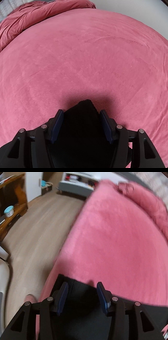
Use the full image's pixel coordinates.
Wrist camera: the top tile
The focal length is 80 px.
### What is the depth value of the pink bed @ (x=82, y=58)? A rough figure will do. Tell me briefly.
The pink bed @ (x=82, y=58) appears at a camera distance of 0.17 meters.

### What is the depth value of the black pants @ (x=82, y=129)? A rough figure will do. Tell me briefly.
The black pants @ (x=82, y=129) appears at a camera distance of 0.10 meters.

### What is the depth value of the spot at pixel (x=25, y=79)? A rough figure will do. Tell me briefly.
The spot at pixel (x=25, y=79) appears at a camera distance of 0.17 meters.

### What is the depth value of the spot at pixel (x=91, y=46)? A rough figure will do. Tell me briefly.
The spot at pixel (x=91, y=46) appears at a camera distance of 0.19 meters.

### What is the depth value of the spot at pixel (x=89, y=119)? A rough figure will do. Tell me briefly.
The spot at pixel (x=89, y=119) appears at a camera distance of 0.11 meters.

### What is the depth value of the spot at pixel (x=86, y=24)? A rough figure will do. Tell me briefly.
The spot at pixel (x=86, y=24) appears at a camera distance of 0.27 meters.

